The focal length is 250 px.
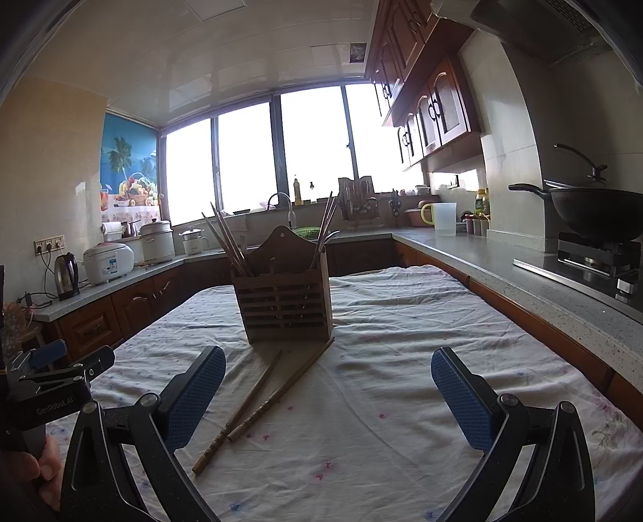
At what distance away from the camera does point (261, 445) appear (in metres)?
0.186

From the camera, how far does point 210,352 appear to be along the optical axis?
0.090 meters

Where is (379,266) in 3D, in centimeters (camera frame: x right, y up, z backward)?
(32.4, 5.4, -149.5)

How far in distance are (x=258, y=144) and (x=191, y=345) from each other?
218.7cm

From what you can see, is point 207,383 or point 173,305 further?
point 173,305

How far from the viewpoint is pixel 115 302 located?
90.1 cm

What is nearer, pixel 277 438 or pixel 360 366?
pixel 277 438

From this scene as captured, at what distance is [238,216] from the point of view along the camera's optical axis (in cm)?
199.9

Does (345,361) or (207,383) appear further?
(345,361)

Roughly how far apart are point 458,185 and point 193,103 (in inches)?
98.83

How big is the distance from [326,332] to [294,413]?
16.5 centimetres

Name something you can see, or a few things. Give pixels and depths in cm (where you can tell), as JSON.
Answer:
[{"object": "black wok", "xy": [594, 209]}, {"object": "slatted wooden utensil holder", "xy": [286, 303], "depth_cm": 37.7}, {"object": "cloth-covered table", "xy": [402, 393], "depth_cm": 24.1}]

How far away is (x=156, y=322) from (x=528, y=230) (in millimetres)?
1149

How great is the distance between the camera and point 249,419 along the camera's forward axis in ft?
0.709

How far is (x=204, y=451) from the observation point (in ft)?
0.554

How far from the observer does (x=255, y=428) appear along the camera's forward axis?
0.209m

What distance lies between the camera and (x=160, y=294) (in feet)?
4.193

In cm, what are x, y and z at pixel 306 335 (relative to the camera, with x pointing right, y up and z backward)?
(-3.1, -9.5, -38.8)
